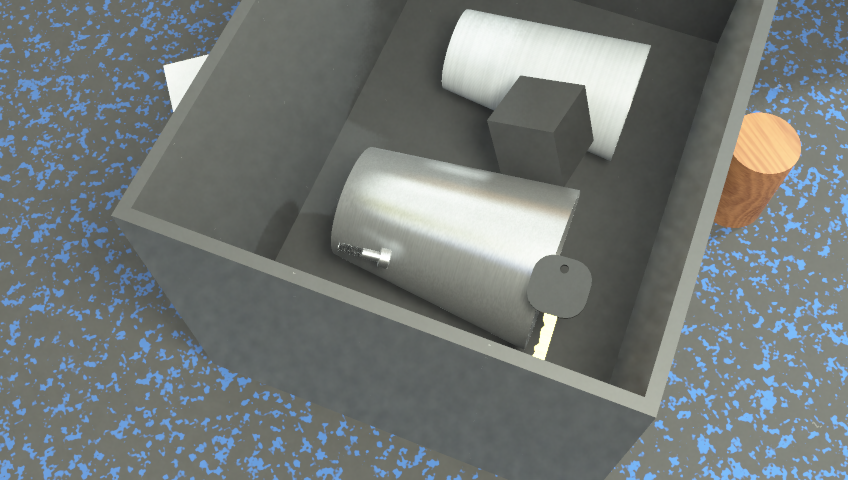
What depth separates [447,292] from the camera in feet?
1.44

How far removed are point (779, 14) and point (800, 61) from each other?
0.04 metres

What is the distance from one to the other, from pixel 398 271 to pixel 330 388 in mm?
64

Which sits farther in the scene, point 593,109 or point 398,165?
point 593,109

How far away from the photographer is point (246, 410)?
1.546ft

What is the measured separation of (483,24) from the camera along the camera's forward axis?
1.644 feet

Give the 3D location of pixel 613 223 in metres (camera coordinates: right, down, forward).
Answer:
(0.105, -0.009, 0.512)

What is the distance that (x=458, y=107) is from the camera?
1.792ft

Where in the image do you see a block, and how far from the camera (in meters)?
[541,130], 0.434 meters

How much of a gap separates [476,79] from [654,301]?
0.583 ft

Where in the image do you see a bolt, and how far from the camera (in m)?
[368,254], 0.433 m

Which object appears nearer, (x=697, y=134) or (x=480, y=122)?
(x=697, y=134)

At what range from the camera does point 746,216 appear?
501 millimetres

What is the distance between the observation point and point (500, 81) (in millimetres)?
497

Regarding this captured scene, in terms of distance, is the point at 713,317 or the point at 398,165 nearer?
the point at 398,165

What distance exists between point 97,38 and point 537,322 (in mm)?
325

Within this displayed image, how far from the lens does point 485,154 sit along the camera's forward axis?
20.94 inches

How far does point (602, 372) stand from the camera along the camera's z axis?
0.47 meters

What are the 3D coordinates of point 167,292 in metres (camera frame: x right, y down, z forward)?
(-0.109, 0.022, 0.392)
